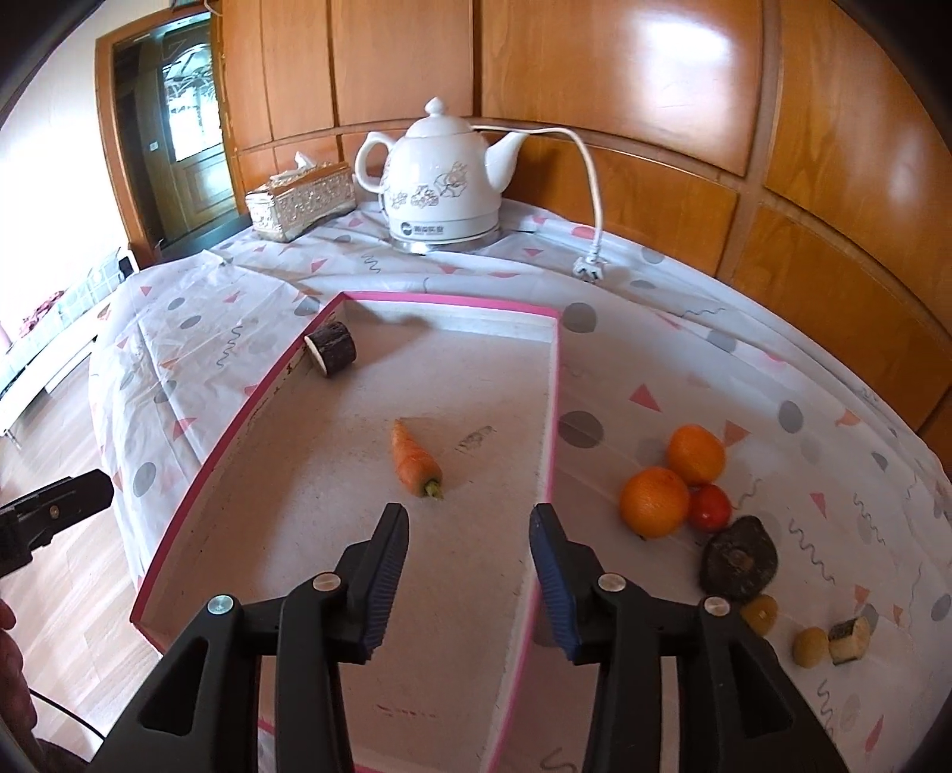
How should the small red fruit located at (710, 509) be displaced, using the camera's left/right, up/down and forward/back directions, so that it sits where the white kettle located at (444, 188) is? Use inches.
6.5 in to the left, 12.1 in up and 7.1 in forward
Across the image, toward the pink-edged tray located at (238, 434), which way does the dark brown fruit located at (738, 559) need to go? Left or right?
Left
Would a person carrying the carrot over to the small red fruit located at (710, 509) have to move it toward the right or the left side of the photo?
Right
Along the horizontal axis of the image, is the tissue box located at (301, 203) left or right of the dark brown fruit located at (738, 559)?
Left
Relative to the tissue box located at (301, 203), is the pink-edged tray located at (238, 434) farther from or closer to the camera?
Closer
